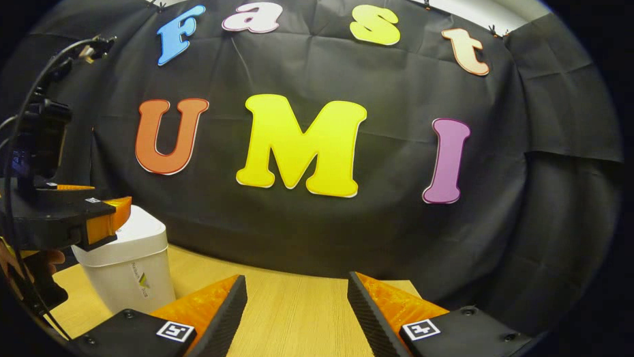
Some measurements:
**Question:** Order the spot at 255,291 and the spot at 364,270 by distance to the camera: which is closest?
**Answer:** The spot at 255,291.

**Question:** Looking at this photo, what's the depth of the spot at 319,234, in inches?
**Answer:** 24.5 in.

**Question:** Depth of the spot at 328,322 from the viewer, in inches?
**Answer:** 17.5 in.

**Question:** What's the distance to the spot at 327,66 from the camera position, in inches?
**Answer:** 24.1 in.

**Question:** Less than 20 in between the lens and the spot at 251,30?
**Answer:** No.

